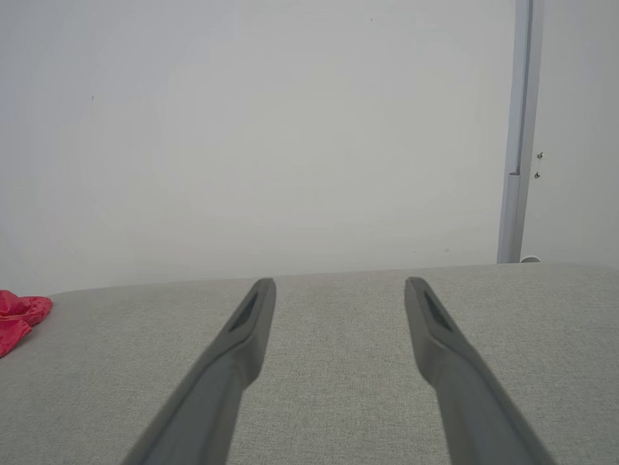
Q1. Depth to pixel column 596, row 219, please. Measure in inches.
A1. 25.2 inches

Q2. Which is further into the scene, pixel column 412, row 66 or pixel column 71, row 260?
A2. Pixel column 71, row 260

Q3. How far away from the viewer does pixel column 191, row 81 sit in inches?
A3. 23.8 inches

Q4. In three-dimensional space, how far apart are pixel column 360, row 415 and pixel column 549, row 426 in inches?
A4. 5.7 inches

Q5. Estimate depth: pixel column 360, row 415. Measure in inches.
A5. 10.5 inches

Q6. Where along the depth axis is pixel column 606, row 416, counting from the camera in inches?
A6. 8.8 inches

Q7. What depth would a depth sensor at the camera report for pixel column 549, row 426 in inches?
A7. 8.9 inches

